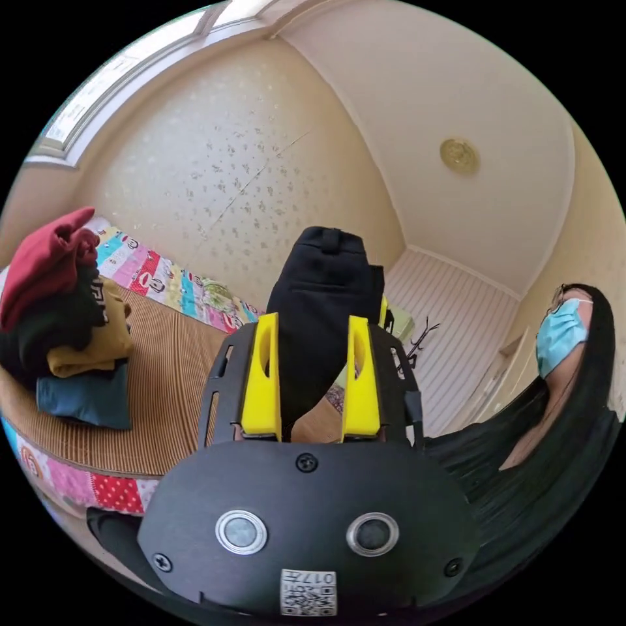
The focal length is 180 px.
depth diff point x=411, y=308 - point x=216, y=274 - 1.37 meters
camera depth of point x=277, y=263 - 2.18 meters
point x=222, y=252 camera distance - 1.71 meters
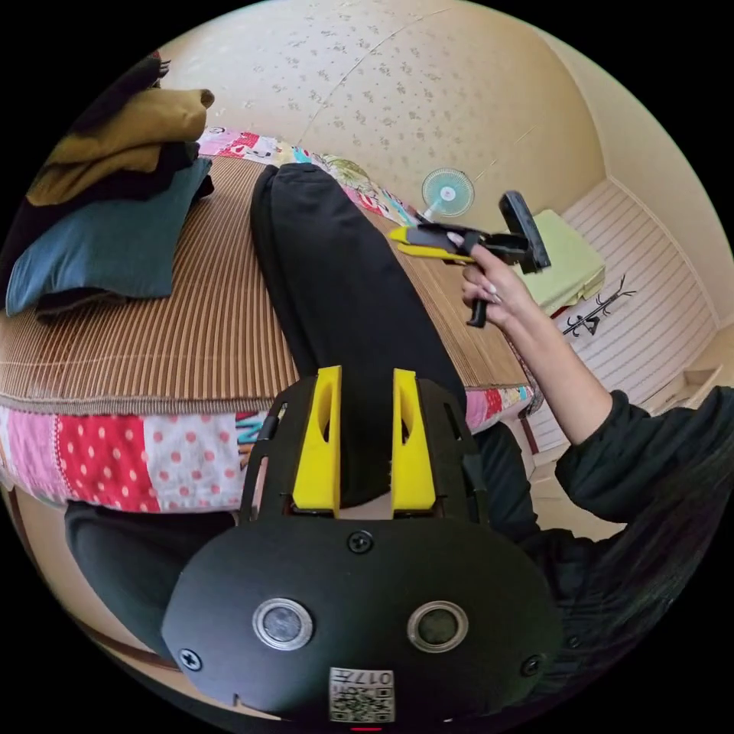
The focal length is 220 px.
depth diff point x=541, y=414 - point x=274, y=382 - 2.26 meters
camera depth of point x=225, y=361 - 0.20 meters
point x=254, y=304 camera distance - 0.26 meters
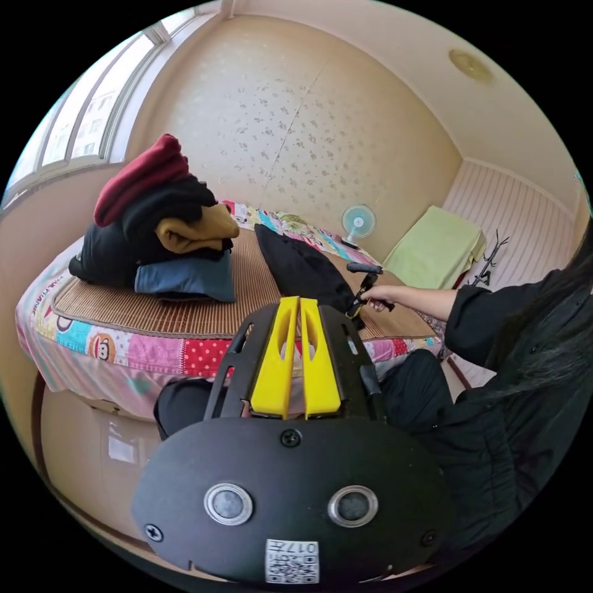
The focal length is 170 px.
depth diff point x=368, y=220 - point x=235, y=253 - 1.05 meters
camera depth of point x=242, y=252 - 0.84 meters
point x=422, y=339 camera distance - 0.90 meters
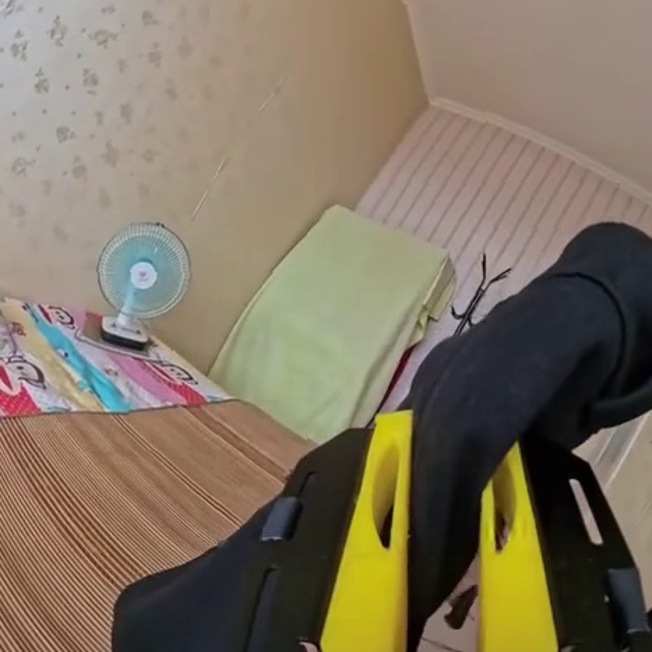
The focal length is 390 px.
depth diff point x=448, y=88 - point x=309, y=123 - 0.73 meters
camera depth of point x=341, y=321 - 2.78 meters
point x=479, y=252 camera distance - 3.05 meters
